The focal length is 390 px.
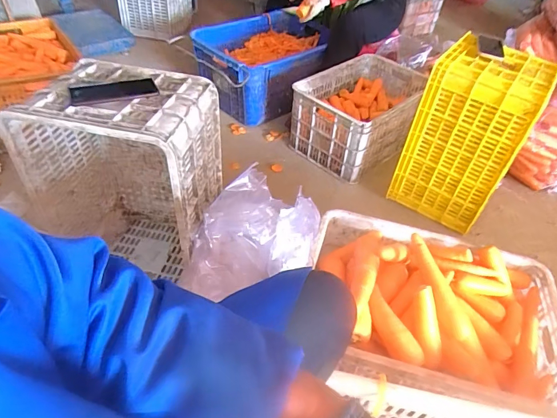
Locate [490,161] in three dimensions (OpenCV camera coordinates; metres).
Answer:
(0.623, -0.140, 1.120)

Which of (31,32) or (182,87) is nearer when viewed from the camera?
(182,87)

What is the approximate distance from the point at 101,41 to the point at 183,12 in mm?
546

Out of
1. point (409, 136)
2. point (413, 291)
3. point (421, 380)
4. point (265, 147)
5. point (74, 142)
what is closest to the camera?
point (421, 380)

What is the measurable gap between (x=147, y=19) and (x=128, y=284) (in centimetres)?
248.5

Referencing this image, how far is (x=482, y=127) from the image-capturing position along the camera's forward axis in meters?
1.088

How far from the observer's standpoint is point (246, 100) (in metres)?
1.561

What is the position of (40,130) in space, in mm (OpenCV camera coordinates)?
(-510, -170, 859)

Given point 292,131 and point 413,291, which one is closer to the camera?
point 413,291

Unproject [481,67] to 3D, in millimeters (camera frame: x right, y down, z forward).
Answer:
(577, -402, 1078)

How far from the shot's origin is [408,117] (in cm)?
148.0

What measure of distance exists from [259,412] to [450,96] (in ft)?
3.332

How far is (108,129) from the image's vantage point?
0.727 m

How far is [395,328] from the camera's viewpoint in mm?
721

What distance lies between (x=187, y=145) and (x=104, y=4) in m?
2.186

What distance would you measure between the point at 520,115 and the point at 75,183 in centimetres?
117.8

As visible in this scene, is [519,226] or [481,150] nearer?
[481,150]

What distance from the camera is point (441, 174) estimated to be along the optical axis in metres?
1.223

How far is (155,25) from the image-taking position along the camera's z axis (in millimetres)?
2441

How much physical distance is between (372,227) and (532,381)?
1.442ft

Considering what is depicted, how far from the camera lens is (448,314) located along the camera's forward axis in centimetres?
74.3

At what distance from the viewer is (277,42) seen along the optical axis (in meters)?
1.853

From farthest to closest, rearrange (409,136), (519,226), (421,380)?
(519,226) → (409,136) → (421,380)
